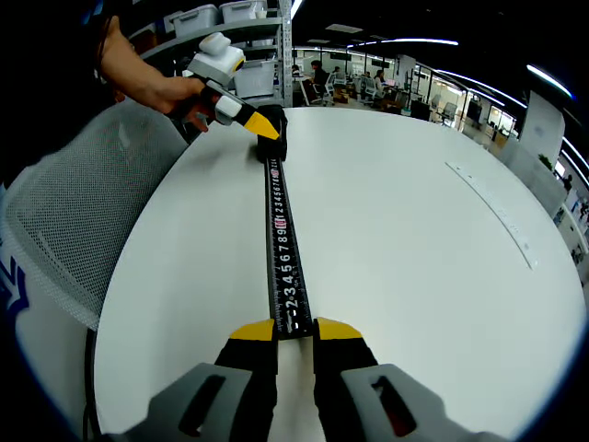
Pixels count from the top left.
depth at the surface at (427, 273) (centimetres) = 15.5
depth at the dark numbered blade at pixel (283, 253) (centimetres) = 15.9
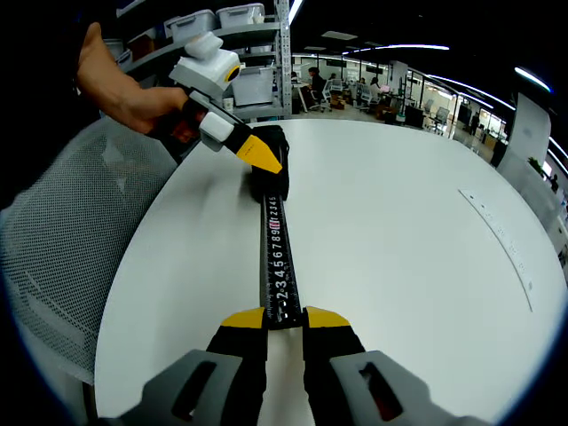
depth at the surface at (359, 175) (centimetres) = 28.9
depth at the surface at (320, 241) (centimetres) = 19.1
